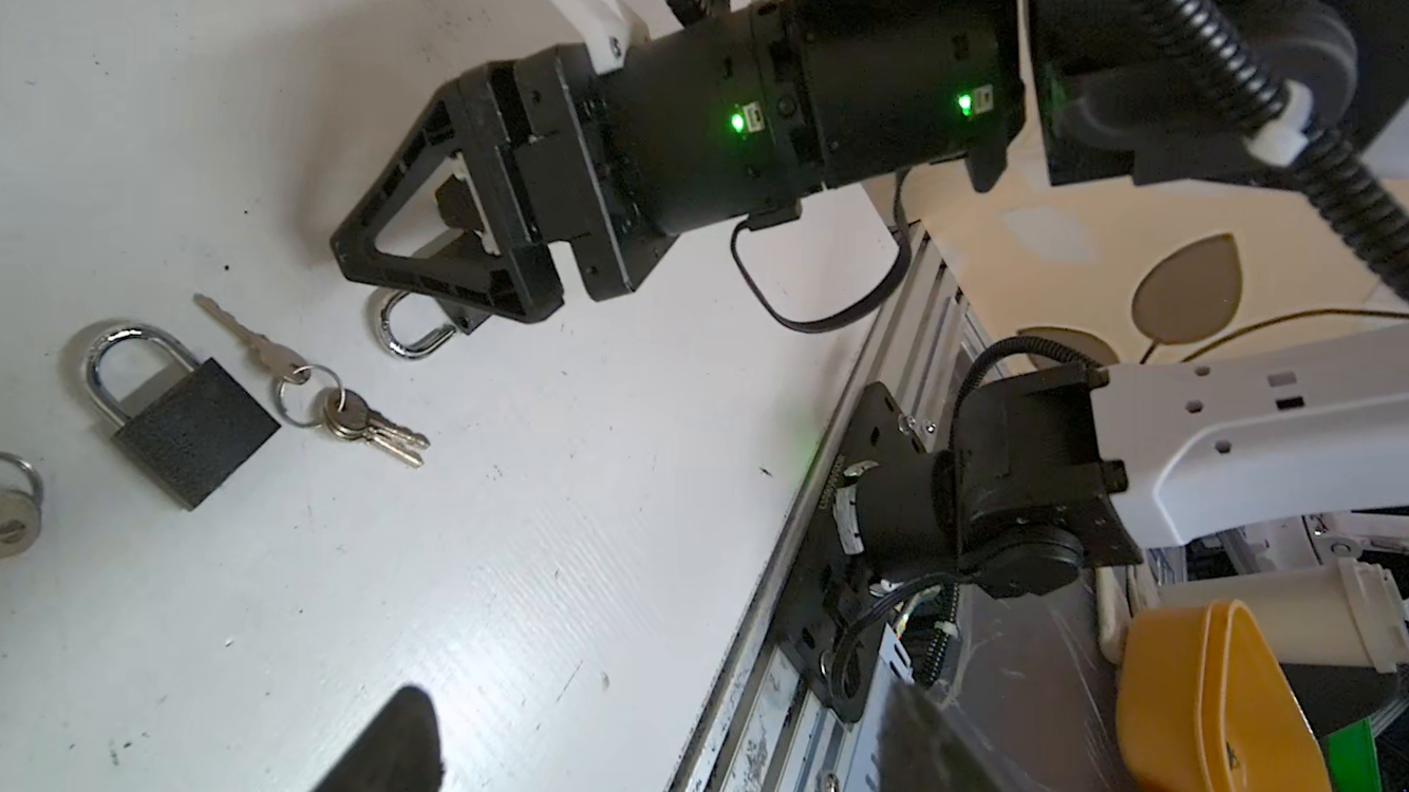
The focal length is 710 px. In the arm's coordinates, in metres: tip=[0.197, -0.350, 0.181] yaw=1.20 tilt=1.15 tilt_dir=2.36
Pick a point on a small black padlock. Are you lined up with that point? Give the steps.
Small black padlock: pixel (205, 426)
Where the gripper would land if lowered vertically: (264, 749)
Gap right in the image ≈ -0.040 m
Gap up in the image ≈ 0.076 m
Image right, in the arm's axes = (cos(yaw), sin(yaw)) = (cos(1.20), sin(1.20)) = (0.362, 0.932)
Image up, in the arm's axes = (-sin(yaw), cos(yaw)) = (-0.932, 0.362)
Move = gap right * image right + gap up * image up = -0.040 * (0.362, 0.932) + 0.076 * (-0.932, 0.362) = (-0.085, -0.010) m
Goal = tip + move = (0.197, -0.350) + (-0.085, -0.010) = (0.112, -0.360) m
Distance to move = sqrt((-0.085)^2 + (-0.010)^2) = 0.086 m
Lined up (within 0.02 m)? 0.086 >= 0.02, so no
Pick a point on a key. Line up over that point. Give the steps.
Key: pixel (353, 421)
Where the gripper would land if lowered vertically: (264, 749)
Gap right in the image ≈ 0.002 m
Gap up in the image ≈ 0.091 m
Image right, in the arm's axes = (cos(yaw), sin(yaw)) = (cos(1.20), sin(1.20)) = (0.362, 0.932)
Image up, in the arm's axes = (-sin(yaw), cos(yaw)) = (-0.932, 0.362)
Move = gap right * image right + gap up * image up = 0.002 * (0.362, 0.932) + 0.091 * (-0.932, 0.362) = (-0.084, 0.035) m
Goal = tip + move = (0.197, -0.350) + (-0.084, 0.035) = (0.113, -0.315) m
Distance to move = sqrt((-0.084)^2 + 0.035^2) = 0.091 m
Already lined up (within 0.02 m)? 0.091 >= 0.02, so no
